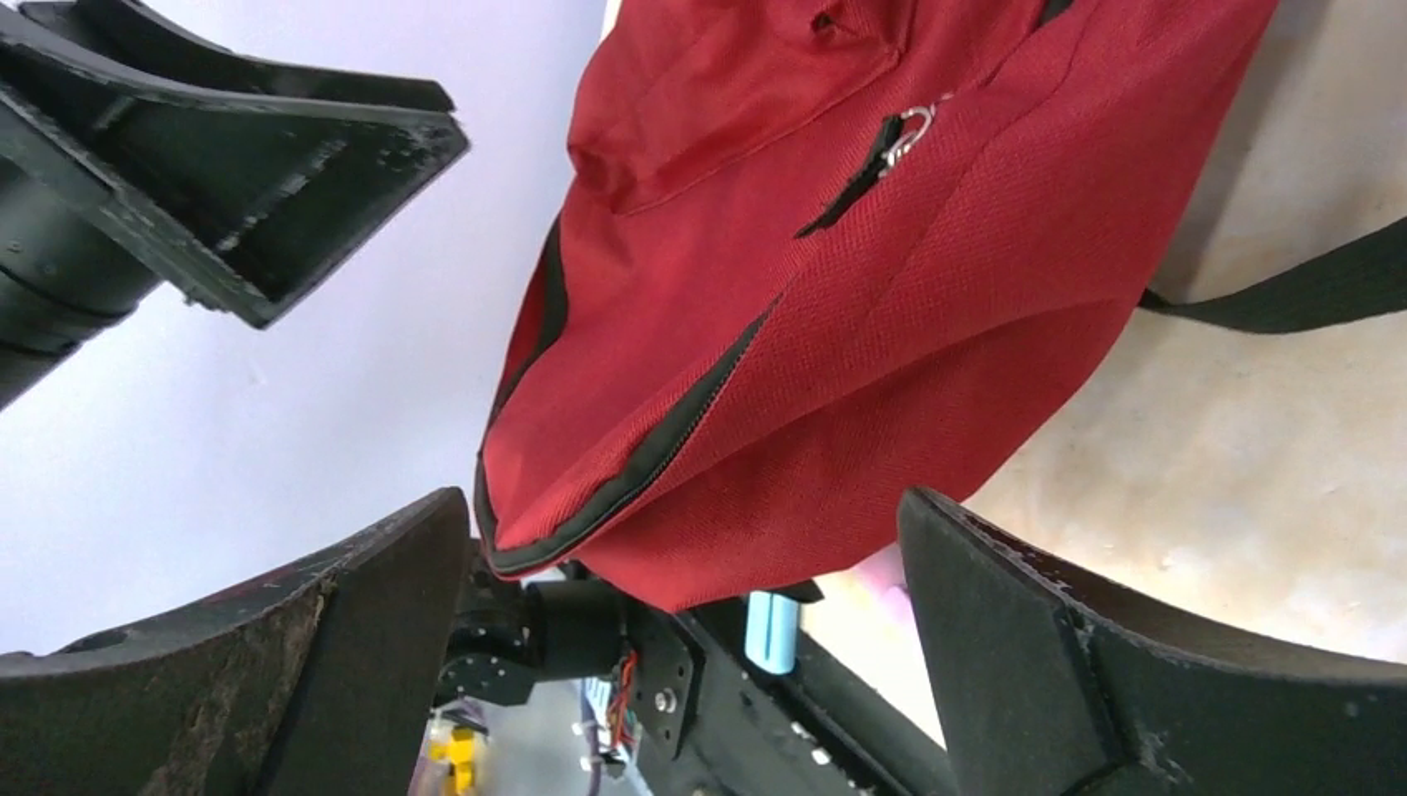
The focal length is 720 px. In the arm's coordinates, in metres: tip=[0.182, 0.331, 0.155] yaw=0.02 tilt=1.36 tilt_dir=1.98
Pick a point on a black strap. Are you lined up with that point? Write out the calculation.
Black strap: at (1276, 292)
Where the gripper would land if lowered vertically: (1093, 531)
Error right in the image ≈ 0.060 m
Error up in the image ≈ 0.055 m
Image right, in the arm's axes = (cos(yaw), sin(yaw)) = (cos(0.02), sin(0.02)) = (1.000, 0.020)
Image up, in the arm's axes = (-sin(yaw), cos(yaw)) = (-0.020, 1.000)
Move = error right × image right + error up × image up = 0.060 × (1.000, 0.020) + 0.055 × (-0.020, 1.000) = (0.059, 0.056) m
Target = tip + move = (0.182, 0.331) + (0.059, 0.056) = (0.241, 0.387) m
Length of the move = √(0.059² + 0.056²) = 0.081 m
Lined up (within 0.02 m)? 0.081 ≥ 0.02, so no
